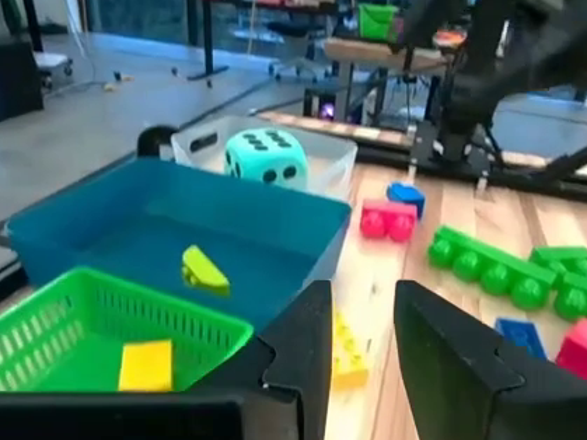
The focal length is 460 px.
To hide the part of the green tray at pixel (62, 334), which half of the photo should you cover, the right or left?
left

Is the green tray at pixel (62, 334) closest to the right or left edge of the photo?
left

